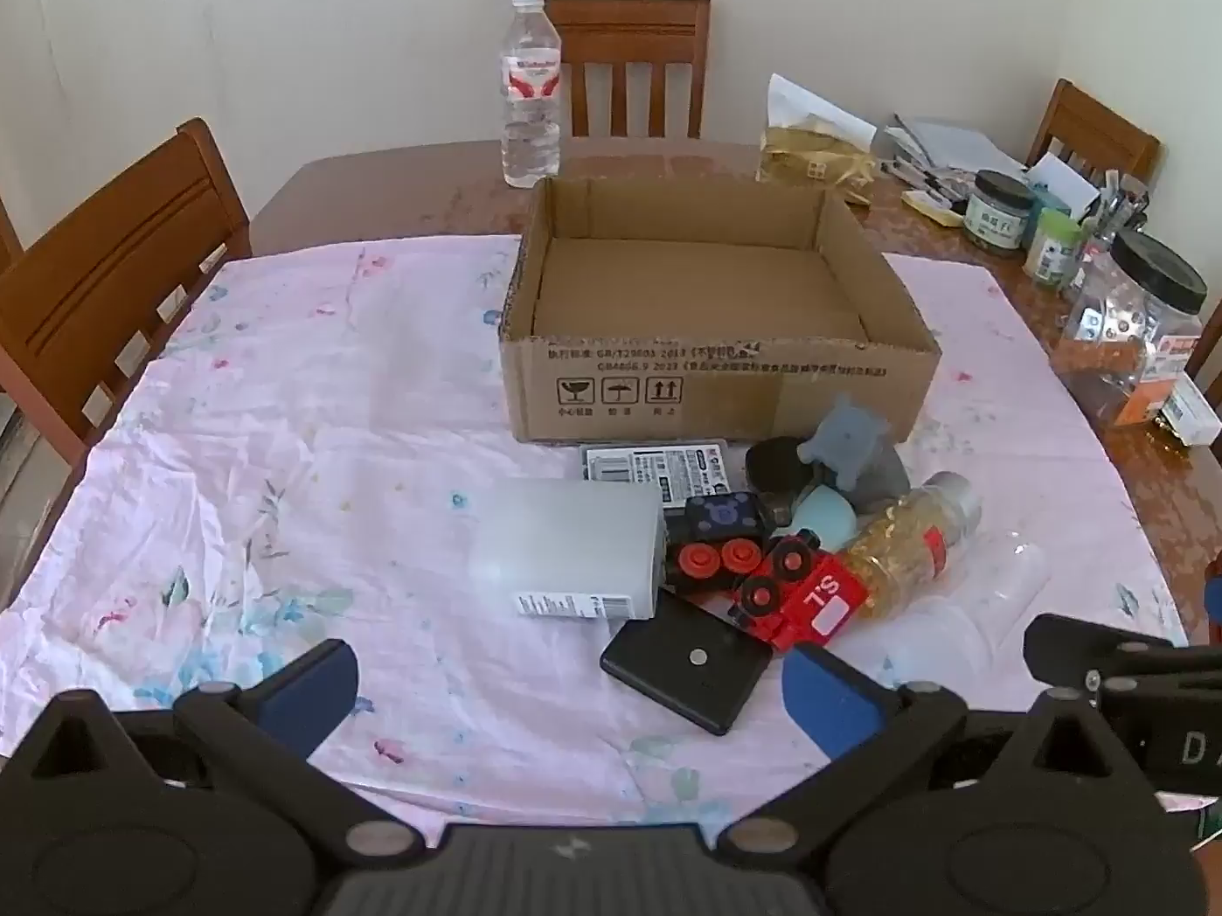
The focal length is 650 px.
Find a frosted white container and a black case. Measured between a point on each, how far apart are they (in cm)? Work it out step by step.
Frosted white container: pixel (576, 550), depth ≈ 28.4 cm
Black case: pixel (649, 655), depth ≈ 28.9 cm
Difference in the image plane ≈ 5.9 cm
Depth difference = 28.9 - 28.4 = 0.5 cm
Distance = √(difference in the image plane² + depth difference²) = √(5.9² + 0.5²) = 5.9 cm
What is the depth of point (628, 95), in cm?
120.9
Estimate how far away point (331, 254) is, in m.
0.553
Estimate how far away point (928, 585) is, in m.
0.314
